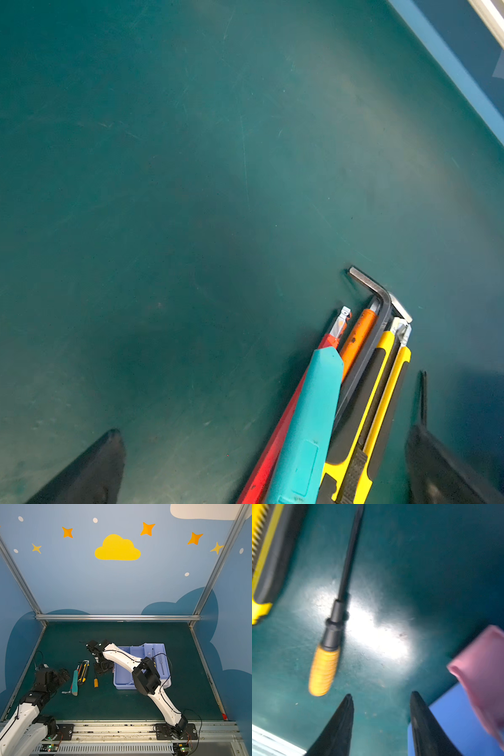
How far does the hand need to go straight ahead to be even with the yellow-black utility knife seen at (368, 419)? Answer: 6.2 centimeters
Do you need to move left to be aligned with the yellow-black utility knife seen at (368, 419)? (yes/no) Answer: No
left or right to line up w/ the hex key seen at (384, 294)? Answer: Right
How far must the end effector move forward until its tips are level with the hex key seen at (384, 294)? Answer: 12.8 centimeters
